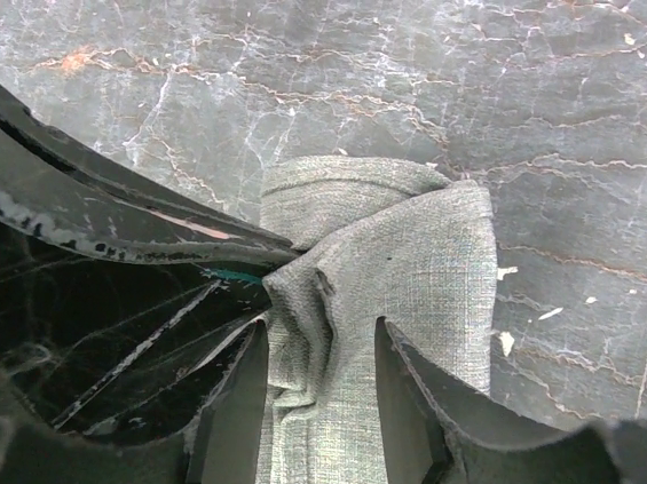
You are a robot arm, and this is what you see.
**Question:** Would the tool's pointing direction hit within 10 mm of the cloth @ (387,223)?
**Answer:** no

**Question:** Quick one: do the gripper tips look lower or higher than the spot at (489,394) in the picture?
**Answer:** higher

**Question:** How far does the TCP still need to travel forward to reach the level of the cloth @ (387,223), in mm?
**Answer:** 37 mm

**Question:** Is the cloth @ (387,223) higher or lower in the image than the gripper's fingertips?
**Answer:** higher

